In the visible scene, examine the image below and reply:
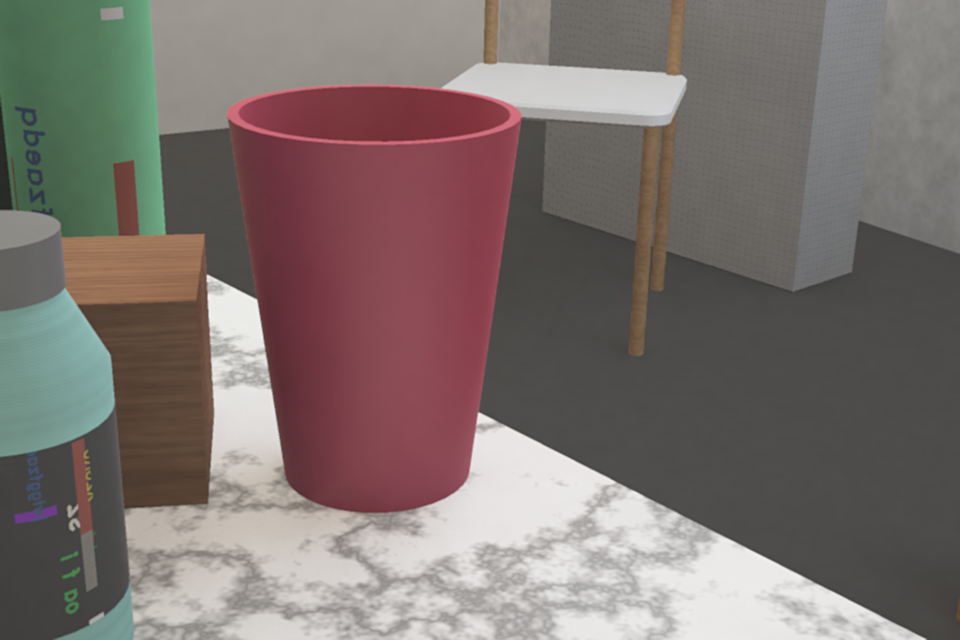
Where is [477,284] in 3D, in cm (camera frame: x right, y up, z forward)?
(-0.1, 1.0, 34.9)

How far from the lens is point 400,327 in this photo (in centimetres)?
33.9

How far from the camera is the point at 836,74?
2.620m

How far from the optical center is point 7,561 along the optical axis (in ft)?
0.884

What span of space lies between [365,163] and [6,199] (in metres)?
0.250

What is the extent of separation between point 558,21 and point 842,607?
113.63 inches

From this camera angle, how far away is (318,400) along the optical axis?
0.352m

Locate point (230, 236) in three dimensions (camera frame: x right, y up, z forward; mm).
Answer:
(-593, 198, 3037)

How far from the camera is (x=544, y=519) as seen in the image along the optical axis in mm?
364

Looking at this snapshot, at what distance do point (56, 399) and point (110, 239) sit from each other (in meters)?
0.140

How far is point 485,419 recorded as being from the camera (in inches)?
16.74

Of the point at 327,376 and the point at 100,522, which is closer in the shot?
the point at 100,522

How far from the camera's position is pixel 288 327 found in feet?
1.137

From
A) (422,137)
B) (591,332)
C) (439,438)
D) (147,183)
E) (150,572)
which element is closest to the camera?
(150,572)

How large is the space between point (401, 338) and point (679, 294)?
95.40 inches

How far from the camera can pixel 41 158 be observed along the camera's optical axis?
440 millimetres

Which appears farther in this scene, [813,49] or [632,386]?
[813,49]
